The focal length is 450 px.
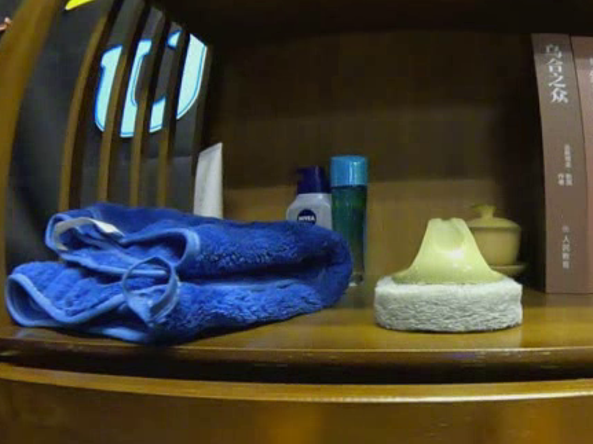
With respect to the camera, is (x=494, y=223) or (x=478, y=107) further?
(x=478, y=107)

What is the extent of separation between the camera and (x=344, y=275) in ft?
1.027

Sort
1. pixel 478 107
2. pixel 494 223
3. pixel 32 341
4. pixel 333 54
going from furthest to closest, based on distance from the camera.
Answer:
pixel 333 54 → pixel 478 107 → pixel 494 223 → pixel 32 341

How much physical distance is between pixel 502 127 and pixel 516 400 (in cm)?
45.2

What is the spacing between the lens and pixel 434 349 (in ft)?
0.495

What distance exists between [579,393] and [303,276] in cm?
18.8

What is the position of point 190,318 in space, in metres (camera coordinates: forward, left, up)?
(0.188, 0.047, -0.045)

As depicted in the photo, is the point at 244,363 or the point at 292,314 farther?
the point at 292,314

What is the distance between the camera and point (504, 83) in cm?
48.9

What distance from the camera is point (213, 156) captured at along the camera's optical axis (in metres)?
0.472

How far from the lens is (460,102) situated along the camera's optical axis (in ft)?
1.633

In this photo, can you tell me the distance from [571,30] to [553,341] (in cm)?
51.7

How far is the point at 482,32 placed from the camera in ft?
1.661

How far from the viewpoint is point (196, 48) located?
0.540 metres

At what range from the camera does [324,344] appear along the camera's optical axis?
17.3 centimetres

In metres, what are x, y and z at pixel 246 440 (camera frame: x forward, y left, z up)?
(0.127, 0.019, -0.077)

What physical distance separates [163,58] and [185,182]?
0.169 m

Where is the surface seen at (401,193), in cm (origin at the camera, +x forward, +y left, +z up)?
(50.1, -11.5, 3.9)

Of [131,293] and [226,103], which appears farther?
[226,103]

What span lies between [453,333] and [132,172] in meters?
0.352

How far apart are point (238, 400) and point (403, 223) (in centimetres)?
39.7

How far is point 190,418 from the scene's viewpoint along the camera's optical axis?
13.3 centimetres

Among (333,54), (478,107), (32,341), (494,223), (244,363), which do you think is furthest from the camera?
(333,54)
